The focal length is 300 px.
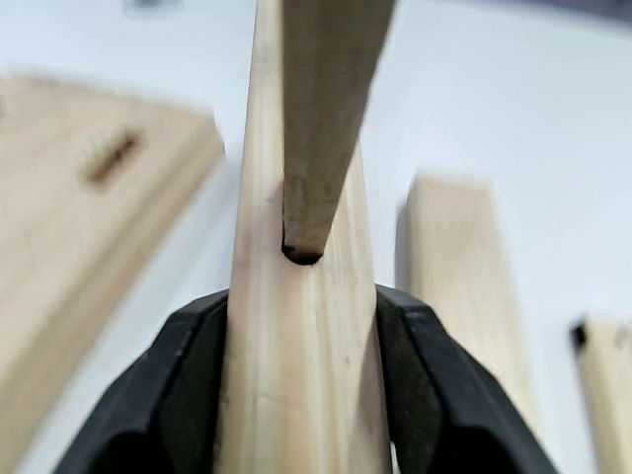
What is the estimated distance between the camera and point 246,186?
0.099 m

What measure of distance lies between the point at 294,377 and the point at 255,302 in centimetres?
2.2

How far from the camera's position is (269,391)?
0.234 ft

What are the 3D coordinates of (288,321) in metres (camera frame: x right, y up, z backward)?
(-0.006, -0.016, -0.078)

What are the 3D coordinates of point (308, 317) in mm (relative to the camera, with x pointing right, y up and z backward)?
(-1, -15, -79)

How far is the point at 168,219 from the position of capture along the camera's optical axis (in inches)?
5.90

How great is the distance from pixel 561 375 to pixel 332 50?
0.149m

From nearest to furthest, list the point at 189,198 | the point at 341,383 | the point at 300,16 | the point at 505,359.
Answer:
the point at 300,16 → the point at 341,383 → the point at 505,359 → the point at 189,198

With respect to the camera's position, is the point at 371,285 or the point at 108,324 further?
the point at 108,324

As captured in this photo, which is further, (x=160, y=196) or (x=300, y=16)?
(x=160, y=196)

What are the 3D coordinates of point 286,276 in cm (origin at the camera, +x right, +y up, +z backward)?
(-0.7, -0.4, -8.3)

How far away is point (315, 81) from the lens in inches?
1.52

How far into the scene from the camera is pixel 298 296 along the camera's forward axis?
81 millimetres

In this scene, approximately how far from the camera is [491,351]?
0.351 ft

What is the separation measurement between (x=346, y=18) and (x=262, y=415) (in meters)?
0.073

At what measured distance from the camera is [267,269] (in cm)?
8.4

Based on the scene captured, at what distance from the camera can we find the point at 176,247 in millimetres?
150

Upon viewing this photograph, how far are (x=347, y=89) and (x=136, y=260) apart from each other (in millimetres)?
130

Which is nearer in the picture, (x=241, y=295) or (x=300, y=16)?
(x=300, y=16)

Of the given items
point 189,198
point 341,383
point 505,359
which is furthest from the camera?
point 189,198

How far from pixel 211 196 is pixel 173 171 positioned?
1.09 inches

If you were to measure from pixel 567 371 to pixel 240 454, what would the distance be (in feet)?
0.434

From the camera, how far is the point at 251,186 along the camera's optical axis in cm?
9.7
